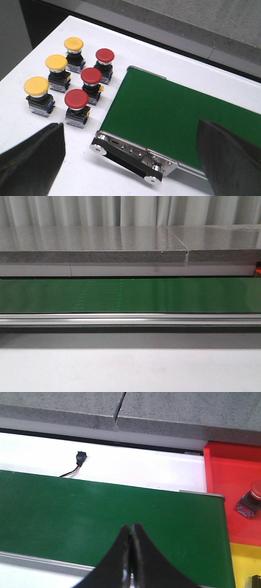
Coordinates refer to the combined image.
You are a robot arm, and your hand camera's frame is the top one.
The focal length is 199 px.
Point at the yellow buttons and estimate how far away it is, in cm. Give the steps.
Location: (56, 63)
Edges: (46, 60), (67, 64)
Size in pixels = sqrt((67 - 46)**2 + (64 - 60)**2) = 21 px
Physical size ~ 3.7 cm
Distance from the camera = focal length * physical size / size in pixels = 199 * 3.7 / 21 = 35.1 cm
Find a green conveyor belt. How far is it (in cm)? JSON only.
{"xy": [171, 118], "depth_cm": 34.1}
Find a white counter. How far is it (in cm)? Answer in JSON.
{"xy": [102, 172], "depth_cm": 33.5}
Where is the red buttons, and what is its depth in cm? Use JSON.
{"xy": [91, 76], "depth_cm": 35.9}
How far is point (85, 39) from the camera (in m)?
0.53
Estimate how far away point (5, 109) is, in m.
0.37
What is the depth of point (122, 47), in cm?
53.2
